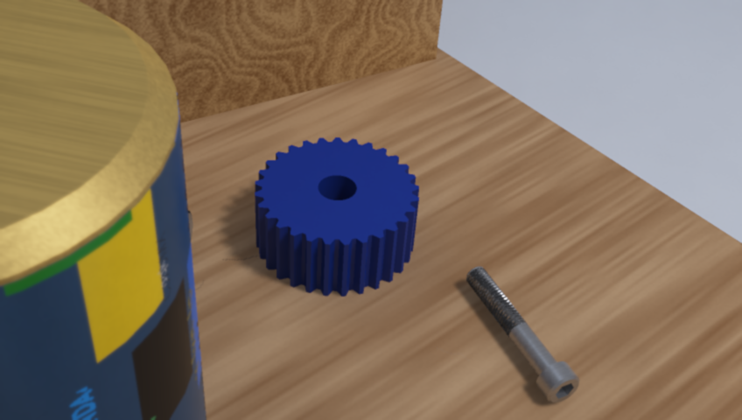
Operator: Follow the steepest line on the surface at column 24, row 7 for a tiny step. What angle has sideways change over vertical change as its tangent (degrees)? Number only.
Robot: 90
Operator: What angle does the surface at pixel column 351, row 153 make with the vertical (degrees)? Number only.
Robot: 90
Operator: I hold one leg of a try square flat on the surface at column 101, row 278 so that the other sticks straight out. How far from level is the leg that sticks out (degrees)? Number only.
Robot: 0
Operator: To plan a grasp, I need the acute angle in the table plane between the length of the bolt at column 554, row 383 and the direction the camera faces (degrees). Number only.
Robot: 29
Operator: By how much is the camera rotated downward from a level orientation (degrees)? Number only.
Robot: 42
